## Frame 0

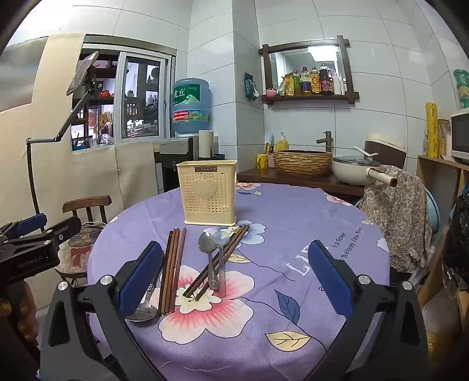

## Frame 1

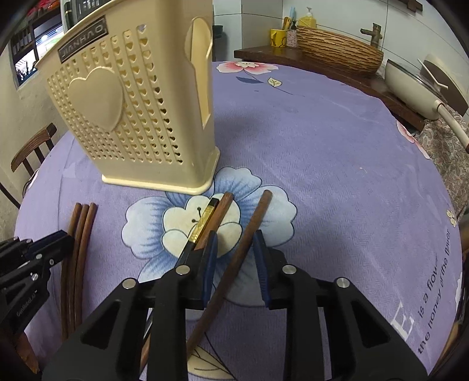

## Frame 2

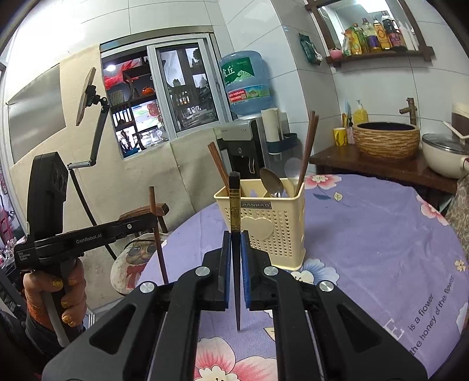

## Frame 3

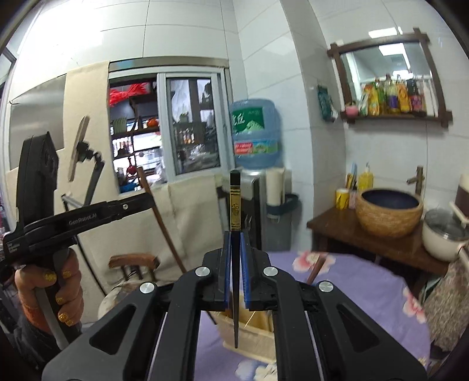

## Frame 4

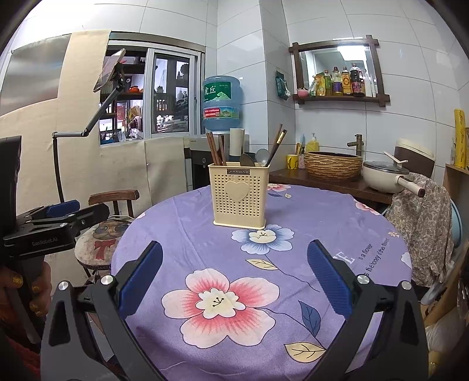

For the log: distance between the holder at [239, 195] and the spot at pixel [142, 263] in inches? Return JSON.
{"result_in": 13.6}
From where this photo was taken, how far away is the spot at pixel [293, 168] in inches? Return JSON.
{"result_in": 50.7}
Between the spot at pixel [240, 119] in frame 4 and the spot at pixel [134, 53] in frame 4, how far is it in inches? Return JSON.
{"result_in": 38.6}
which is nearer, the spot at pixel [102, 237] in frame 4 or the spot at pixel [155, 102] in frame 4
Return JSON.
{"result": "spot at pixel [102, 237] in frame 4"}
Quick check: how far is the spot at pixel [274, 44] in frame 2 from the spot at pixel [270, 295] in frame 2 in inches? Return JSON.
{"result_in": 44.9}
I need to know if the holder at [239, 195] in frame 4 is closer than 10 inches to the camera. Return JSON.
{"result": false}
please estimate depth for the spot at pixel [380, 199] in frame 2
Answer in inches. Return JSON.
{"result_in": 14.9}
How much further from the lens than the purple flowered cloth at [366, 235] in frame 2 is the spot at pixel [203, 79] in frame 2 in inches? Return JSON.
{"result_in": 31.2}
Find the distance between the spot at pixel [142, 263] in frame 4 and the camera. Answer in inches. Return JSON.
{"result_in": 3.2}
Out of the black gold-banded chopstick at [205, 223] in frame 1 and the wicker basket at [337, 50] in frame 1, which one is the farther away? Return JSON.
{"result": "wicker basket"}
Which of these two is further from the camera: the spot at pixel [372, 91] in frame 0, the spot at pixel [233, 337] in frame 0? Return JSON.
{"result": "spot at pixel [372, 91] in frame 0"}
